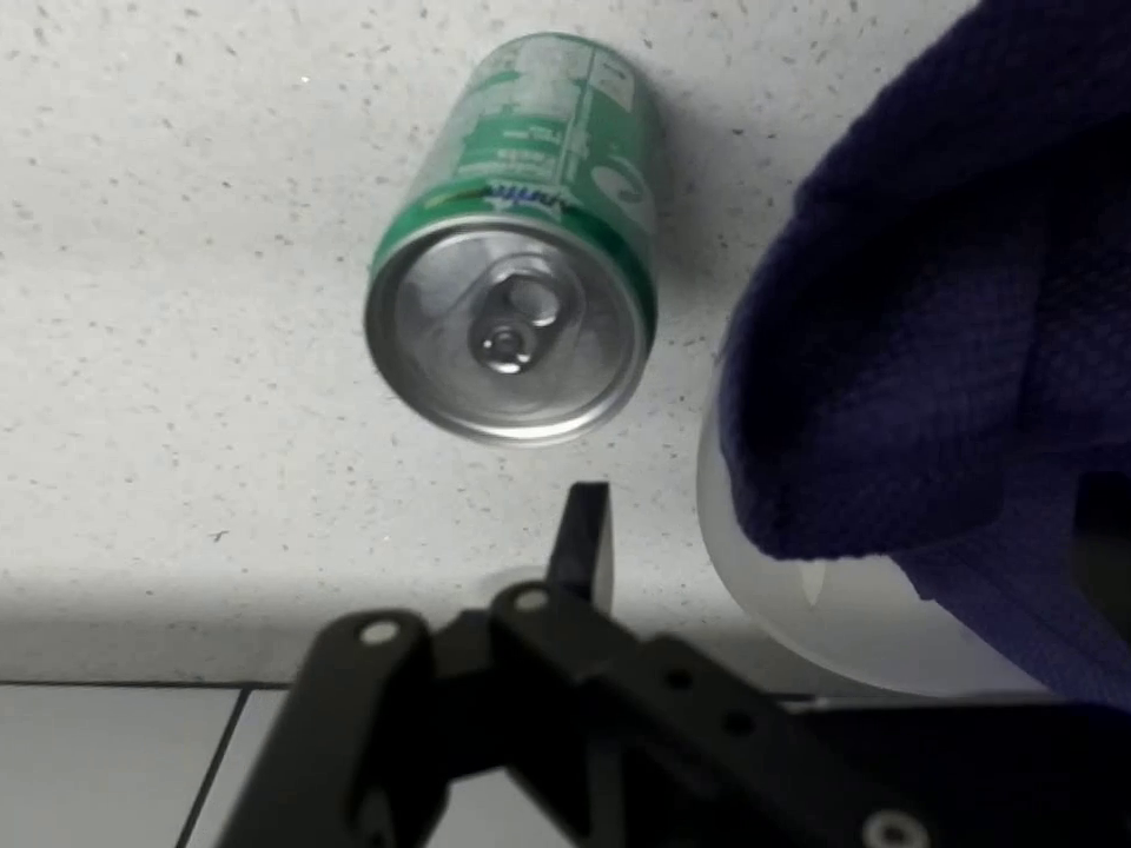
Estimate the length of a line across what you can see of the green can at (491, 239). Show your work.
Actual size ≈ 5.0 cm
Endpoints: (381, 239), (652, 239)
Size in pixels = 652 - 381 = 271 px
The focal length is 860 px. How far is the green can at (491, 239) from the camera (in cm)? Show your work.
Distance = focal length · actual size / size in pixels = 860 · 5.0 / 271 = 15.9 cm
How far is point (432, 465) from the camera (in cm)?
32.6
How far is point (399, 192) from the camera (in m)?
0.26
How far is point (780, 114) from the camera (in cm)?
23.9
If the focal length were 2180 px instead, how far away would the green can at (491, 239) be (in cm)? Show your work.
Distance = focal length · actual size / size in pixels = 2180 · 5.0 / 271 = 40.2 cm
